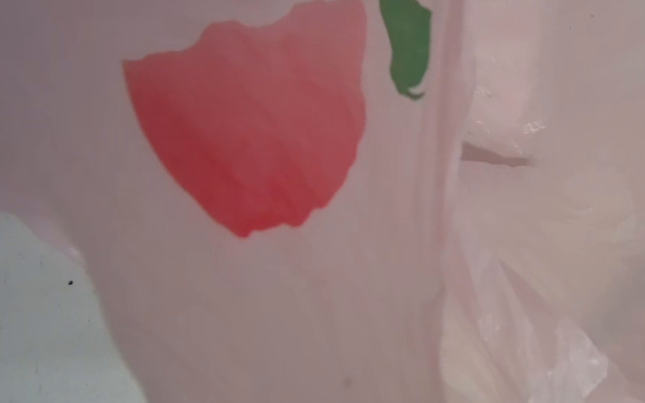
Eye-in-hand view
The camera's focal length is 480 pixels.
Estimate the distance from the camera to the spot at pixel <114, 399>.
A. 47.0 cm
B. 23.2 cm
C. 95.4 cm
B
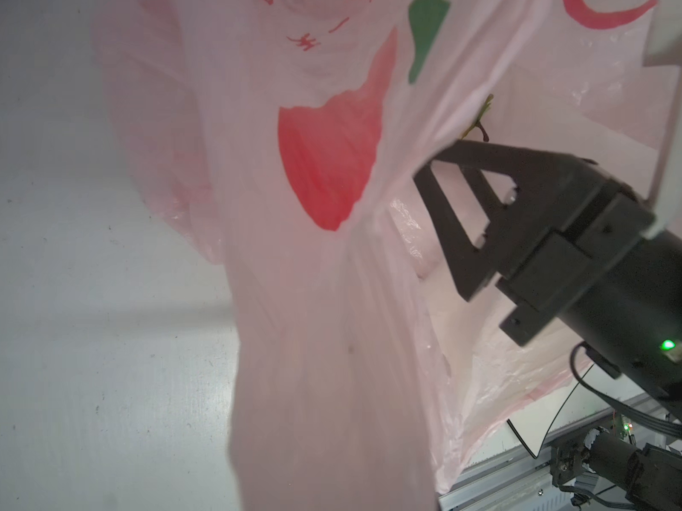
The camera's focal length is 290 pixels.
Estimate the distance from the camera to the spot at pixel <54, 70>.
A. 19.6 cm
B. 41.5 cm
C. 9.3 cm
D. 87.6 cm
A
